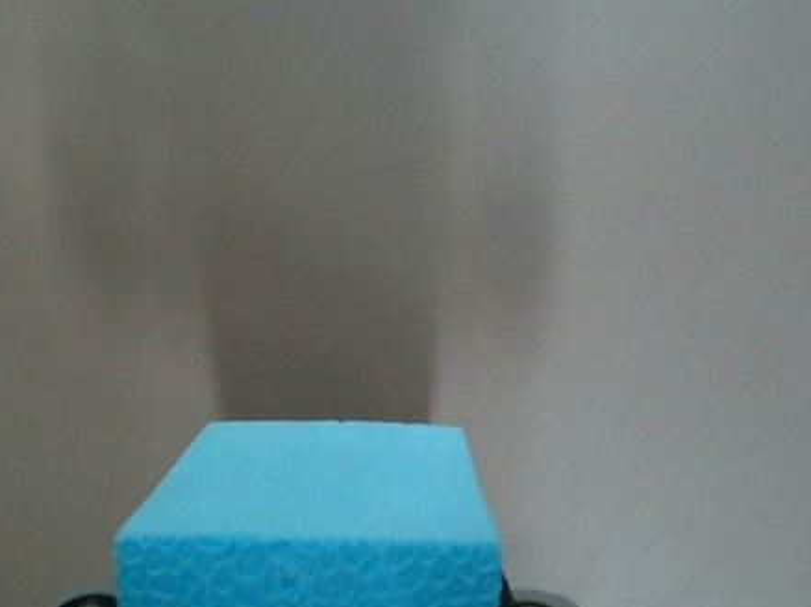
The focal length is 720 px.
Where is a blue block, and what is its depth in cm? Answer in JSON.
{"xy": [308, 567], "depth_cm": 10.4}
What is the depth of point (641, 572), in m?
0.21
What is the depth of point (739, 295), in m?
0.19
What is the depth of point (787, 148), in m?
0.19
